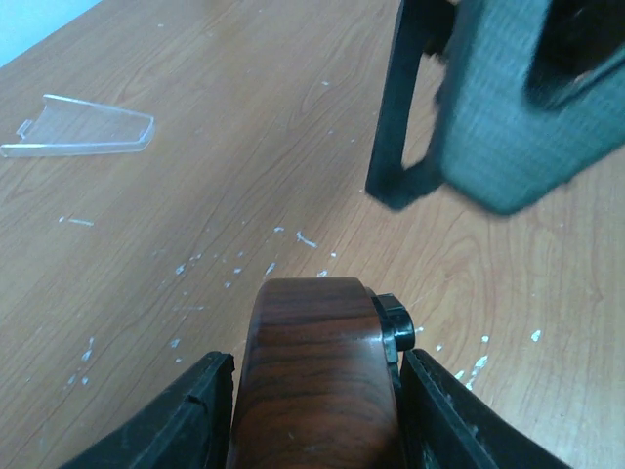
Q: Let me know the depth of the metronome at (317, 382). Report lengths in m. Answer in a sentence.
A: The camera's distance to the metronome at (317, 382) comes out to 0.071 meters.
Q: Of the spot at pixel (605, 237) and the spot at pixel (415, 126), which sits deeper in the scene? Answer in a sentence.
A: Measured from the camera, the farther of the spot at pixel (605, 237) and the spot at pixel (415, 126) is the spot at pixel (415, 126).
Q: Is the spot at pixel (623, 283) less than 0.1 meters out from the lens?
A: no
Q: Range to the spot at pixel (402, 421), in m? Answer in a sentence.
A: Measured from the camera, the spot at pixel (402, 421) is 0.083 meters away.
Q: What distance is the spot at pixel (219, 117) from the camera at, in m? Answer in a sentence.
A: From the lens, the spot at pixel (219, 117) is about 0.378 meters away.
Q: Compared with the spot at pixel (106, 158), is the spot at pixel (519, 446) farther from the camera?
A: no
